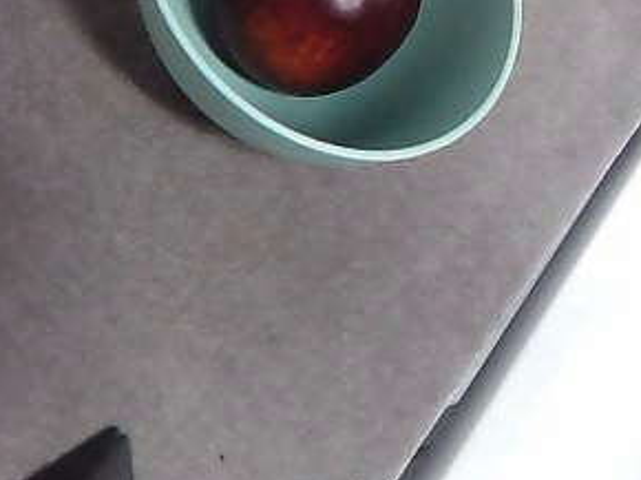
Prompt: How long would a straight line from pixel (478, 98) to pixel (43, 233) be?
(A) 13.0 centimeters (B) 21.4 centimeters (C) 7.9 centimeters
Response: A

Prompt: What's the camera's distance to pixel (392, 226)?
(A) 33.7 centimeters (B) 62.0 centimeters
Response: A

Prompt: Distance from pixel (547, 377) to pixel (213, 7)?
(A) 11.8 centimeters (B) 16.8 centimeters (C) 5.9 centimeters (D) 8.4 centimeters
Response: B

